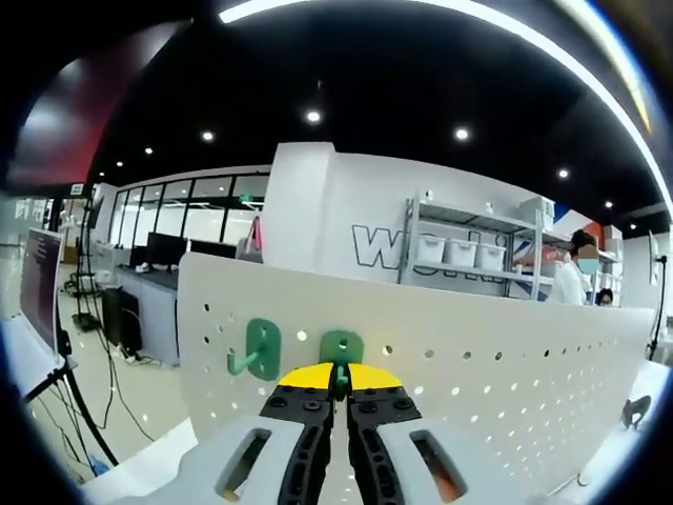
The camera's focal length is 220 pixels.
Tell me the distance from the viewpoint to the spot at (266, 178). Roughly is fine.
326 centimetres.
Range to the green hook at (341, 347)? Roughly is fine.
12 centimetres.
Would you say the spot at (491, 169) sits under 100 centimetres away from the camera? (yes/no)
No.
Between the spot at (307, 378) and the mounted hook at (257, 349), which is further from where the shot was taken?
The mounted hook at (257, 349).
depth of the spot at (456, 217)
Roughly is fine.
209 centimetres.
